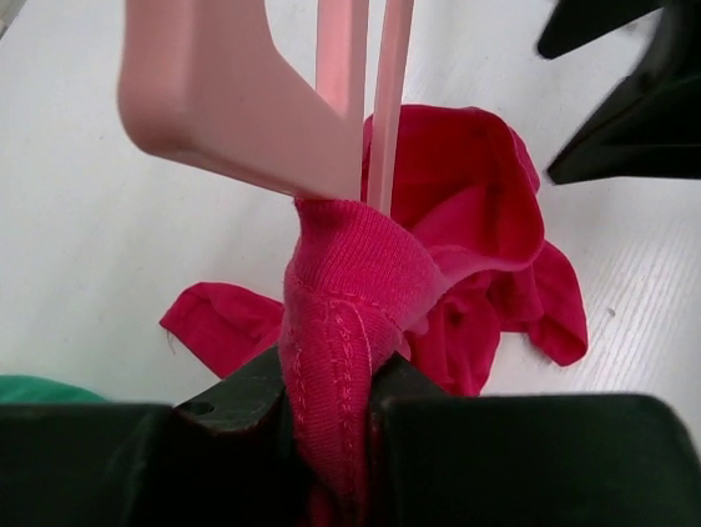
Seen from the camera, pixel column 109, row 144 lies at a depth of 42.1 cm.
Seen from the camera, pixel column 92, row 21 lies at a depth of 44.3 cm.
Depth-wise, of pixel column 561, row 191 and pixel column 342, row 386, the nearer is pixel column 342, row 386.
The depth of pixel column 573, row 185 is 37.5 cm.
